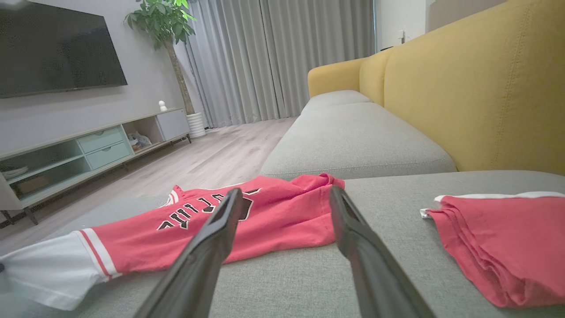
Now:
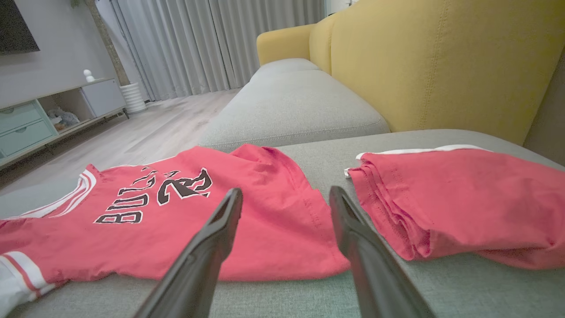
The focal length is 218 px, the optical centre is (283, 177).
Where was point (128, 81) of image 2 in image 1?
[193, 111]
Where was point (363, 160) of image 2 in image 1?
[444, 202]
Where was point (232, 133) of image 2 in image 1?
[294, 163]
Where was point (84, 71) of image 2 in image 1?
[159, 102]
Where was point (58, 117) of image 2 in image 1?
[135, 140]
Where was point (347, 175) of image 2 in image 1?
[424, 215]
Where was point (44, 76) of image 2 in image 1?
[128, 105]
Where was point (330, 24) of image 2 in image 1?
[383, 59]
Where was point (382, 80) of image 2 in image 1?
[445, 116]
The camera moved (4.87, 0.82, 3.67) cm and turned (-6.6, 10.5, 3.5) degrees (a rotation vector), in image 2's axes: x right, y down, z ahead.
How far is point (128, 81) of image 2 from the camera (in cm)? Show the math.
Same point in image 1: (193, 111)
Lens distortion: small
With the camera's turn undone = (193, 111) rotated by (6.6, -10.5, -3.5) degrees = (131, 82)
Disparity in x = 131 - 128 = 3 px, too small to triangulate
Depth ≈ 286.5 cm
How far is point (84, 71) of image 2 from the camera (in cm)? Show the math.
Same point in image 1: (159, 102)
Lens distortion: too large to triangulate
Depth ≈ 230.9 cm
